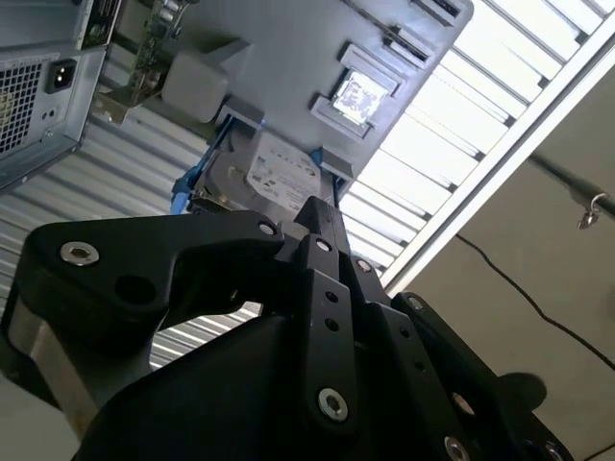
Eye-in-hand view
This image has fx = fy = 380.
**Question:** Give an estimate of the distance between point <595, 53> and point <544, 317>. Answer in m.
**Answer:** Approx. 1.407 metres

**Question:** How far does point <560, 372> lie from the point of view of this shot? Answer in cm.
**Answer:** Approx. 177.4 centimetres

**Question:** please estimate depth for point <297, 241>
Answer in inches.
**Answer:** Approx. 4.9 inches

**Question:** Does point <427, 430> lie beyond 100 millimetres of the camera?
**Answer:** No

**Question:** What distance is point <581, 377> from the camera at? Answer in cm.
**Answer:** Approx. 179.5 centimetres

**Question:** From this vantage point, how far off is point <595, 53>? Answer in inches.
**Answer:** Approx. 12.5 inches

